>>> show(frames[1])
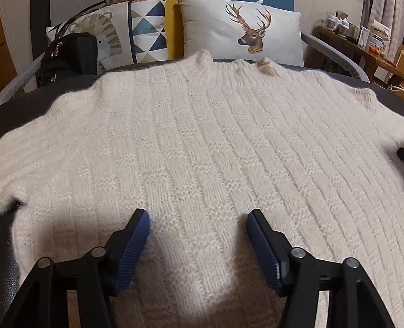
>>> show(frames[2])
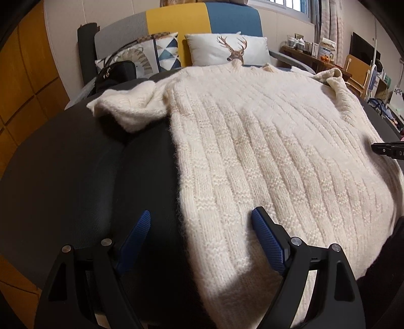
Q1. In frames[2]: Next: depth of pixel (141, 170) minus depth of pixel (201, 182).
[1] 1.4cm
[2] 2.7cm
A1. [2] 2.7cm

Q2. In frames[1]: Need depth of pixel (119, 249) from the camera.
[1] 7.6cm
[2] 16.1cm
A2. [1] 7.6cm

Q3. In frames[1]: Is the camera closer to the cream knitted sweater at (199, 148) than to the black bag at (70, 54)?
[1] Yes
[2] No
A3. [1] Yes

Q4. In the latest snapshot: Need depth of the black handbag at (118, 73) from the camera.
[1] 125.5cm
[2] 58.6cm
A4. [2] 58.6cm

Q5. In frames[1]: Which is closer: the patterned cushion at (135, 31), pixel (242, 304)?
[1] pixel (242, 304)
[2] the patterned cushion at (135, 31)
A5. [1] pixel (242, 304)

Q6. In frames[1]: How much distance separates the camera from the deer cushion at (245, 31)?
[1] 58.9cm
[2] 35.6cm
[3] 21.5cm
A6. [1] 58.9cm

